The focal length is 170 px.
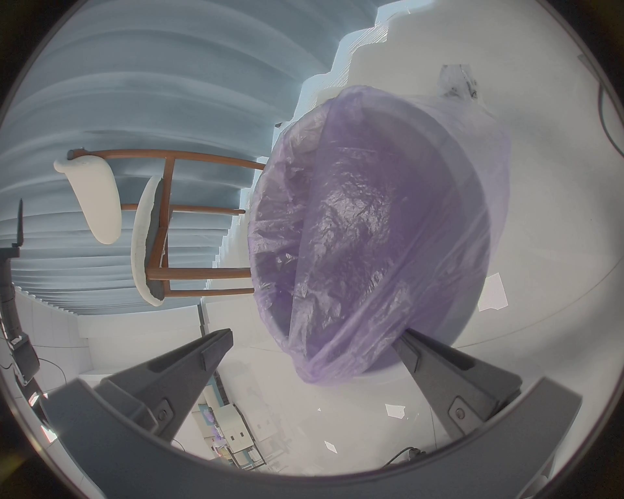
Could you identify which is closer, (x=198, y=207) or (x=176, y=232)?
(x=198, y=207)

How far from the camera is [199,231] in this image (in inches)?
35.96

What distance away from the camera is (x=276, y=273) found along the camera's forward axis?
21.3 cm

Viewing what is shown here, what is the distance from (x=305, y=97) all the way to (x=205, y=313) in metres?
3.657

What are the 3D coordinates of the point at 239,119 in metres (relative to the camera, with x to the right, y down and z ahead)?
(-0.260, -0.470, 0.486)

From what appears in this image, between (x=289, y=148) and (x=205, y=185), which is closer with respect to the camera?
(x=289, y=148)

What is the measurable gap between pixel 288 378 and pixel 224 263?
969mm

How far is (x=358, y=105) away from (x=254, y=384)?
1.463 metres

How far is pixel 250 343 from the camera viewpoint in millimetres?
949

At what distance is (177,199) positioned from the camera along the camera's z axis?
64.0 centimetres

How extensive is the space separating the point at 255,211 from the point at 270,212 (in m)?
0.019

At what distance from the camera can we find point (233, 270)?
1.354 ft

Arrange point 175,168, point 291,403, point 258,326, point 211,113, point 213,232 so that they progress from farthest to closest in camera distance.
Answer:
point 213,232 > point 258,326 > point 291,403 > point 175,168 > point 211,113

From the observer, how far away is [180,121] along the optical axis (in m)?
0.367

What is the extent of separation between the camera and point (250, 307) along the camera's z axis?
2.913 ft

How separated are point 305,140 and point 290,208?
0.279 feet

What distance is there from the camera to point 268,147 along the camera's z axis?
1.990 feet

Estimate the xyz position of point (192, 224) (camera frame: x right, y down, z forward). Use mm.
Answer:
(-676, -145, 835)

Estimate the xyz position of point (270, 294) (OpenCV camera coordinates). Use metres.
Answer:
(-0.050, 0.054, 0.199)

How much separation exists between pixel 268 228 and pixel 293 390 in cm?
74.7

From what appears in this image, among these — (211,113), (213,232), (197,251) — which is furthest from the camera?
(197,251)

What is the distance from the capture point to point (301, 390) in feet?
1.816

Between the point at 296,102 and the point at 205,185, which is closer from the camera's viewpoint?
the point at 296,102
